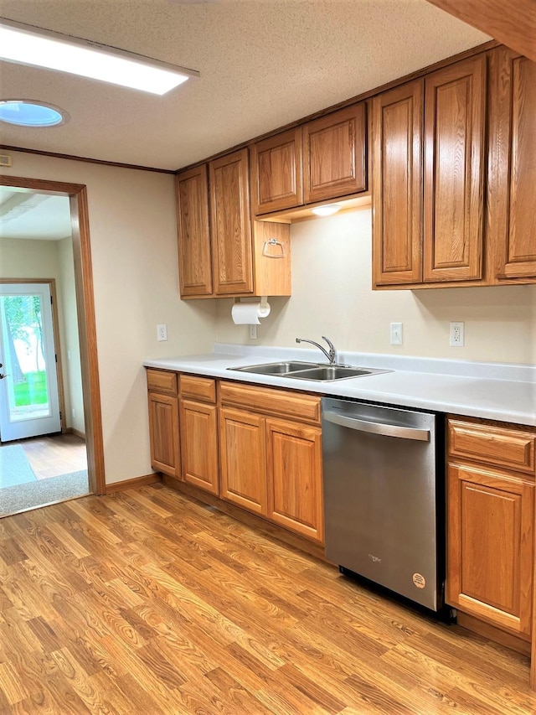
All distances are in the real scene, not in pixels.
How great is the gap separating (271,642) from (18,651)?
100 centimetres

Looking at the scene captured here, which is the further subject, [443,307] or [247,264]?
[247,264]

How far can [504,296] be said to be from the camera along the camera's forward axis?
2400 mm

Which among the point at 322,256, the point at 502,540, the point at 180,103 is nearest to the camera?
the point at 502,540

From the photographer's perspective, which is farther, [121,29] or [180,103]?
[180,103]

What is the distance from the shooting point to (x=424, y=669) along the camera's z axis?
1885 mm

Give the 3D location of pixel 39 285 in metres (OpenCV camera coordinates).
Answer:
(-2.69, -0.85, 6.21)

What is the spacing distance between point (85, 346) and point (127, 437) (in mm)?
739

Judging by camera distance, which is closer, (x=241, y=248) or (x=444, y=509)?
(x=444, y=509)

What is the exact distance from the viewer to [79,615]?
231 cm

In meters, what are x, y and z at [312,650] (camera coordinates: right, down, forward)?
(0.17, 1.12, 2.02)

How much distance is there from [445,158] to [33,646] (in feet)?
8.58

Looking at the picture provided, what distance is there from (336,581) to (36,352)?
196 inches

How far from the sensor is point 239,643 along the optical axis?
207 cm

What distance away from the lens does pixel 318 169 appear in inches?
109

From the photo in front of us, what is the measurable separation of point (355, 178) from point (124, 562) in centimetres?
230

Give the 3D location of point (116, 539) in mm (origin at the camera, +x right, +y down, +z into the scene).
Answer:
(-878, 1055, 3057)

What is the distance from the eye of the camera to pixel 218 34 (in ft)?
6.33

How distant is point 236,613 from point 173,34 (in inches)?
91.3

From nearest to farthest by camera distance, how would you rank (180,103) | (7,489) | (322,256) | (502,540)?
1. (502,540)
2. (180,103)
3. (322,256)
4. (7,489)

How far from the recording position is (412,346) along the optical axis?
283 cm

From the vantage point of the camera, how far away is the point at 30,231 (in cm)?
566

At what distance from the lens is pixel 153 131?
299 centimetres
